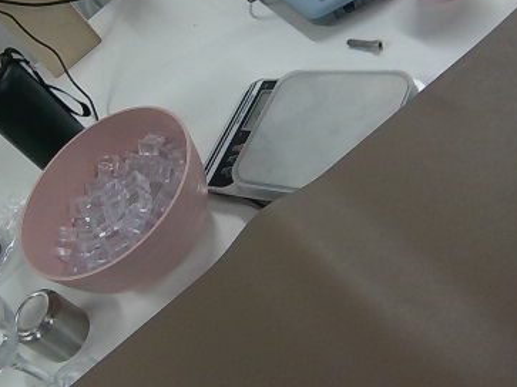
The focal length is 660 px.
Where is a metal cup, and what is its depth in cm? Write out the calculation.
Pixel: (54, 326)
Opposite edges: (20, 306), (82, 343)
Span in pixels = √((82 - 20)² + (343 - 306)²) = 72 px
Physical span ≈ 6.9 cm
Distance = focal length × physical span / span in pixels = 660 × 6.9 / 72 = 63.2 cm
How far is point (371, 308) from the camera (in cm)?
39.7
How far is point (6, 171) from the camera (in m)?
0.92
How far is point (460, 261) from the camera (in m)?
0.39
